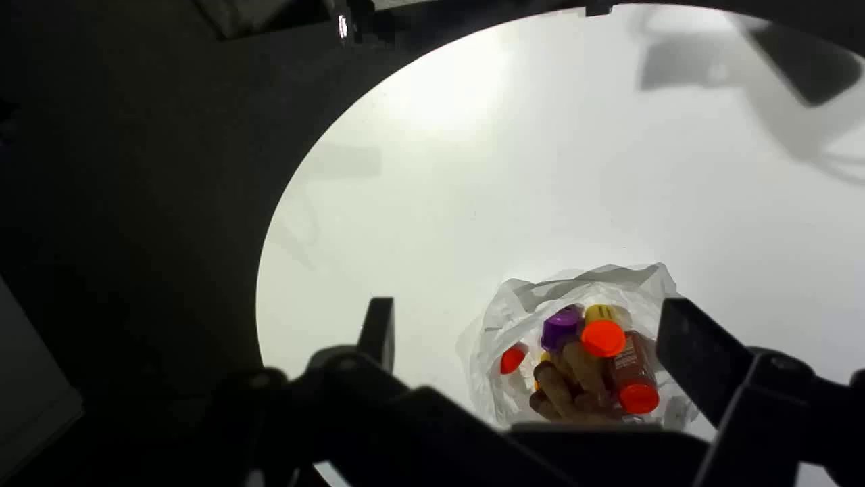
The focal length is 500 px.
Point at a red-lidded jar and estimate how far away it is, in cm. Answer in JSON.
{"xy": [629, 366], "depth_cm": 59.3}
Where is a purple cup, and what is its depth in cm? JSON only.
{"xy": [563, 323], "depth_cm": 62.5}
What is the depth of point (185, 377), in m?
2.124
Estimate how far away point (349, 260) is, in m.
0.710
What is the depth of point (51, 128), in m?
1.717
